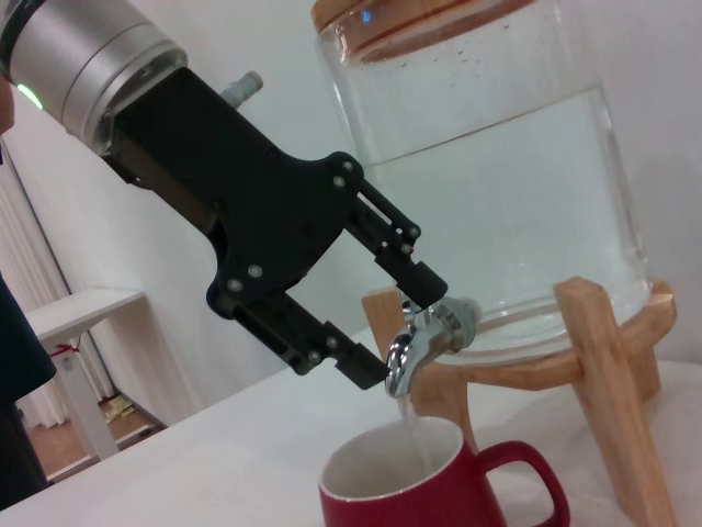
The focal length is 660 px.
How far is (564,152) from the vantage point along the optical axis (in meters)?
0.359

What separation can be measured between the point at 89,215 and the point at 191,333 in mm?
721

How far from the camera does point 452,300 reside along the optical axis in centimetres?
38.5

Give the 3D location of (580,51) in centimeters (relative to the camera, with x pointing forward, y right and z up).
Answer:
(36.6, 12.1, 11.8)

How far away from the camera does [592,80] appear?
370 mm

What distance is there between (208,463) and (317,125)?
0.441m

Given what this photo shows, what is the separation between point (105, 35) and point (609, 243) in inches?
10.70

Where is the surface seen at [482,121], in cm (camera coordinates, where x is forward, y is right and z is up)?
(35.6, 6.6, 7.8)

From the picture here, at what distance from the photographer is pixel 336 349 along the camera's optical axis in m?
0.299

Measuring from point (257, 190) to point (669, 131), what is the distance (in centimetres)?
35.2

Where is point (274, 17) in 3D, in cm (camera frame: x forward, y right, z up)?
(85.8, -10.8, 32.1)

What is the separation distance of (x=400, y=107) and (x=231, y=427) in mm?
486

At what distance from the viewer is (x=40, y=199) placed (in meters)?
2.703

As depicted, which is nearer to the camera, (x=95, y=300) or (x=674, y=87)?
(x=674, y=87)

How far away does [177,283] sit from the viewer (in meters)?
1.647

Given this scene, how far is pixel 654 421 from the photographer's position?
48.3 centimetres

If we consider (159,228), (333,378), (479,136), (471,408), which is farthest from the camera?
(159,228)

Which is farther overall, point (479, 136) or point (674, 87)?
point (674, 87)

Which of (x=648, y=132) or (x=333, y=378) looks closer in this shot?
(x=648, y=132)

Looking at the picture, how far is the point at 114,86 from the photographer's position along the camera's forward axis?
9.84 inches

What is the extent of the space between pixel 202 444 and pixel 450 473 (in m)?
0.448

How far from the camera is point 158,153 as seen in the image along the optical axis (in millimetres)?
260

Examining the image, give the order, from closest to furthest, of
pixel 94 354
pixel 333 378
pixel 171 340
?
pixel 333 378 < pixel 171 340 < pixel 94 354
